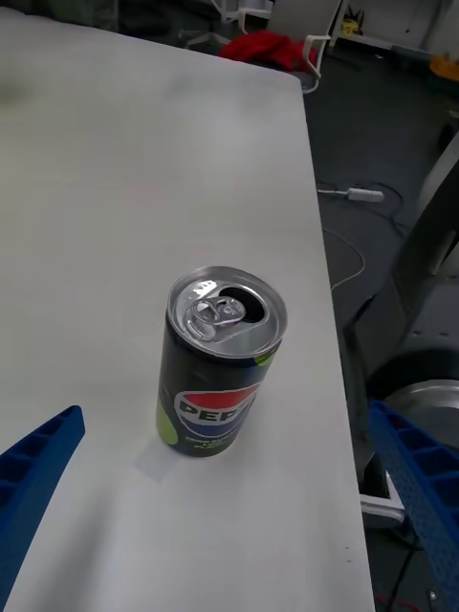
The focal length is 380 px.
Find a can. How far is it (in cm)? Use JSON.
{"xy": [219, 338], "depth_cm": 15.0}
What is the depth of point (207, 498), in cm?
20.1
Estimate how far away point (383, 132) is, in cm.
306.0
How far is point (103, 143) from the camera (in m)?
0.46
